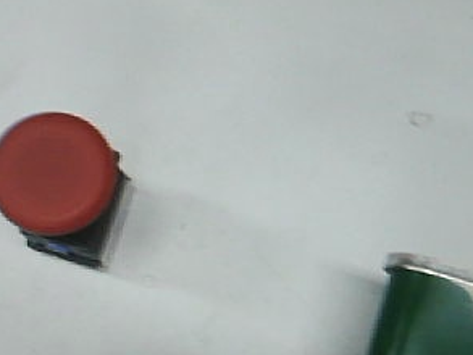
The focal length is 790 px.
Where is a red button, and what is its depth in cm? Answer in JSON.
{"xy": [52, 167], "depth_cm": 24.1}
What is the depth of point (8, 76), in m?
0.32
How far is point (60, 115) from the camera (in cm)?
24.4
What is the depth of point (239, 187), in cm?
31.7
